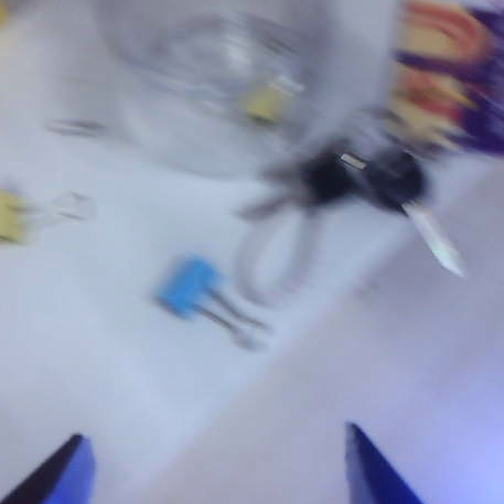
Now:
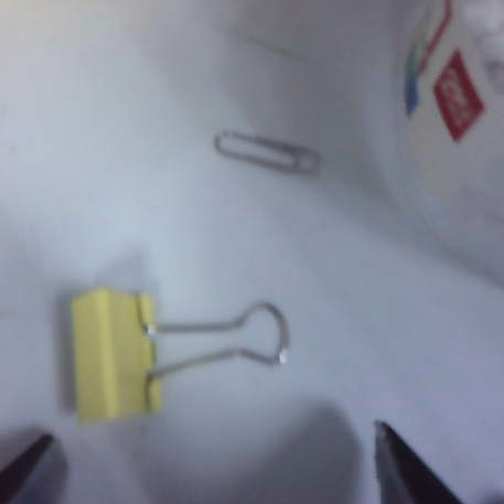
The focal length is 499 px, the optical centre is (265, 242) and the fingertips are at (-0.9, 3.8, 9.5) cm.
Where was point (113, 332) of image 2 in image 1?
out of view
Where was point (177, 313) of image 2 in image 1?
[28, 202]
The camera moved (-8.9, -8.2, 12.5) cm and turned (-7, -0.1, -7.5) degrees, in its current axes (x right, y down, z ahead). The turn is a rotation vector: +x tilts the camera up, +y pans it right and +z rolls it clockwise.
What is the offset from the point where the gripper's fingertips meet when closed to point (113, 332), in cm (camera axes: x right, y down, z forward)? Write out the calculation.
In image 1: out of view, so can't triangulate
Depth by eye ≈ 10.5 cm
Right of the camera = (x - centre x) * depth / focal length = (113 - 265) * 10.5 / 499 = -3.2 cm
Down from the camera = (y - centre y) * depth / focal length = (332 - 242) * 10.5 / 499 = 1.9 cm
Offset = (right, down, depth) - fingertips = (-3.2, 1.9, 10.5) - (-0.9, 3.8, 9.5) = (-2.3, -1.9, 1.0) cm
Between the fingers? no
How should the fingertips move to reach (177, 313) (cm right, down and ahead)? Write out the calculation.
In image 1: (28, 202)
Lens distortion: small
Corrected for the turn = (28, 202) rotated by (7, 0.1, 7.5) degrees = (35, 108)
Disparity in y = 108 - 313 = -205 px
Pixels from centre = 108 - 242 = -134 px
Depth = (focal length * move down - pixels from centre * move ahead) / disparity = (499 * (-8.2) - (-134) * 12.5) / (-205) = (-4091.8 - (-1675)) / (-205) = -2416.8 / (-205) = 11.8 cm
Right of the camera = (x - centre x) * depth / focal length = (177 - 265) * 11.8 / 499 = -2.1 cm
Down from the camera = (y - centre y) * depth / focal length = (313 - 242) * 11.8 / 499 = 1.7 cm
Offset = (right, down, depth) - fingertips = (-2.1, 1.7, 11.8) - (-0.9, 3.8, 9.5) = (-1.2, -2.1, 2.3) cm
Between the fingers? no
